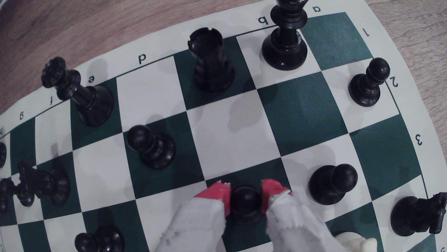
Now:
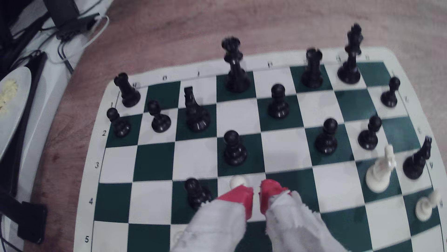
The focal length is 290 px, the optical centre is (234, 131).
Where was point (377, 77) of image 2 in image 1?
[339, 45]
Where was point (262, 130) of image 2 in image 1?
[139, 198]
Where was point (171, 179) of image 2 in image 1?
out of view
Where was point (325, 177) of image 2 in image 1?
out of view
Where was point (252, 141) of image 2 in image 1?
[128, 219]
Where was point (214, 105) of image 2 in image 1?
[71, 157]
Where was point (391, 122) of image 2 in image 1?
[372, 138]
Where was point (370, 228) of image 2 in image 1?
out of view
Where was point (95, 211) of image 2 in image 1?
out of view
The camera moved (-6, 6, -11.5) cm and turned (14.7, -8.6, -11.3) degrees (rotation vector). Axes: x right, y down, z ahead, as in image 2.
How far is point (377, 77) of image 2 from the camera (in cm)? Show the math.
In image 1: (339, 45)
Lens distortion: too large to triangulate
Depth by eye ≈ 26.2 cm
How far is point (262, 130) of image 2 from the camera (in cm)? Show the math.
In image 1: (139, 198)
Lens distortion: too large to triangulate
Depth by eye ≈ 24.4 cm
